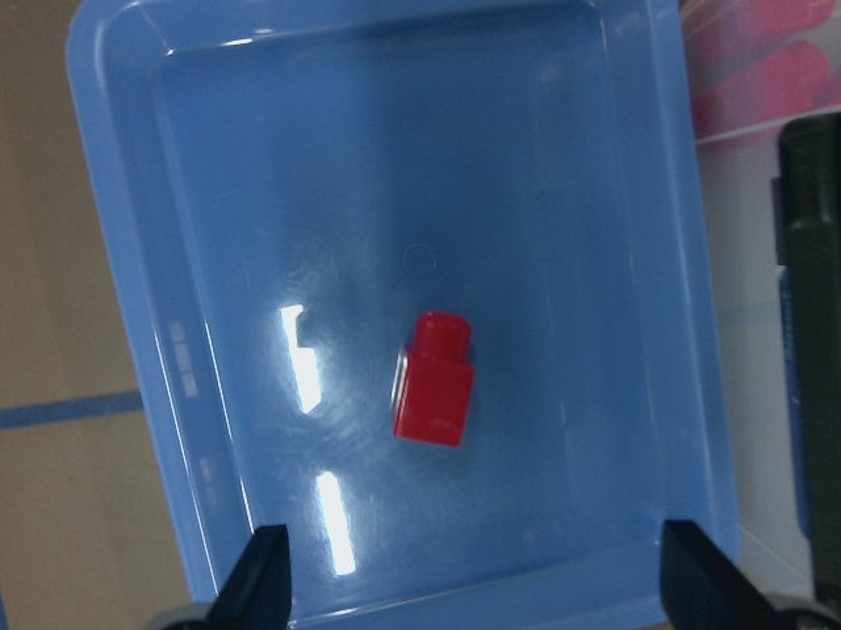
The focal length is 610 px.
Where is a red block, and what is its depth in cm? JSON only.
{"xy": [434, 397], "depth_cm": 27.6}
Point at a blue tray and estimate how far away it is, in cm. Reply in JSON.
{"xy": [322, 171], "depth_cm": 28.6}
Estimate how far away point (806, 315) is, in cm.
18.1
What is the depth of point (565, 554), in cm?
32.2
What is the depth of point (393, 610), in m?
0.31
